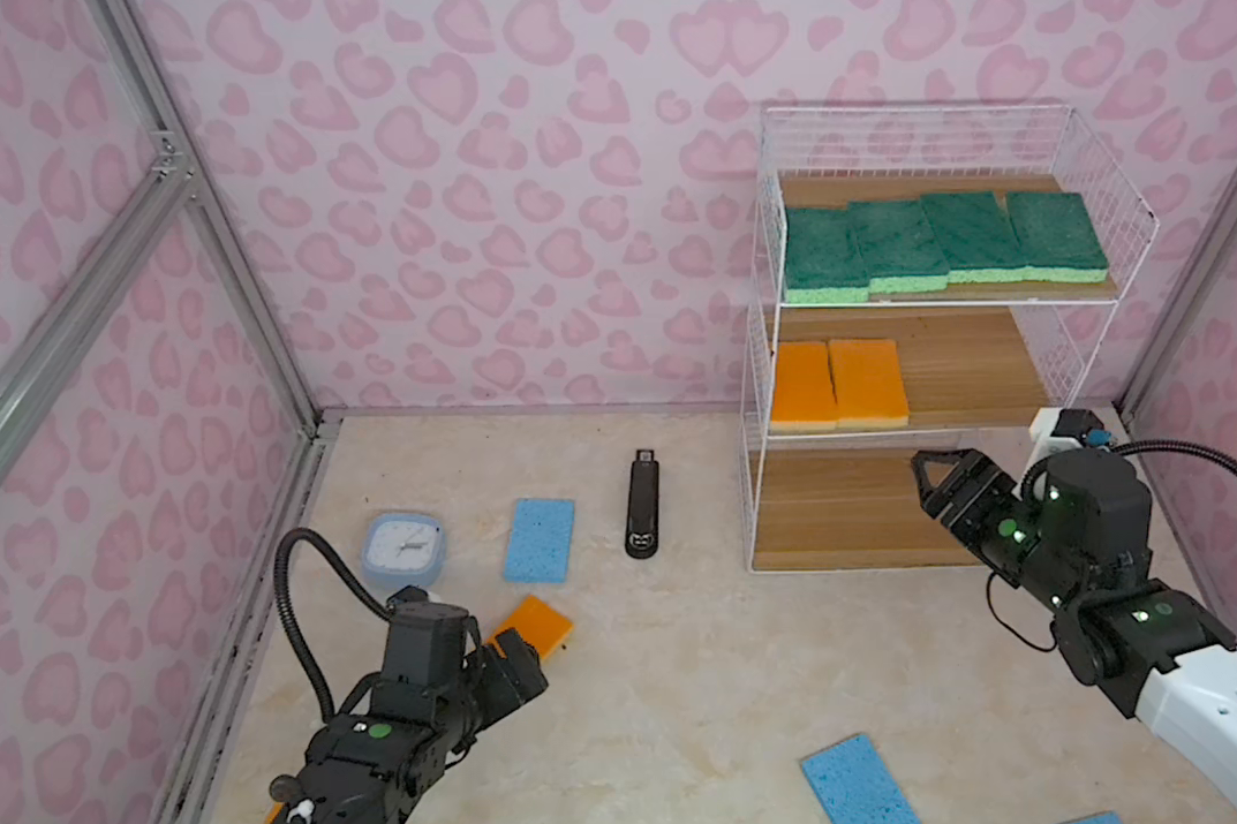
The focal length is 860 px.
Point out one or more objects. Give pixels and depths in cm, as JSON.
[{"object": "black stapler", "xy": [643, 507], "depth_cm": 108.2}]
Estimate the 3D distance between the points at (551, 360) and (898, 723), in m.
0.655
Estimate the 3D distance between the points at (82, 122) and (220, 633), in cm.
58.1
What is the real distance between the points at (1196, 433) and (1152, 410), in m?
0.100
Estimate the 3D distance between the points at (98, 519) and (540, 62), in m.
0.642
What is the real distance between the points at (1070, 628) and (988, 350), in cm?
42.6
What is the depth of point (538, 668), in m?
0.793
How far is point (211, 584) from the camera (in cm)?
104.5
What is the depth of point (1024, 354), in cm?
93.4
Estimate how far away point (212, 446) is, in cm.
104.5
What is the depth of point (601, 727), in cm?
93.8
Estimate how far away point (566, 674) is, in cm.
98.0
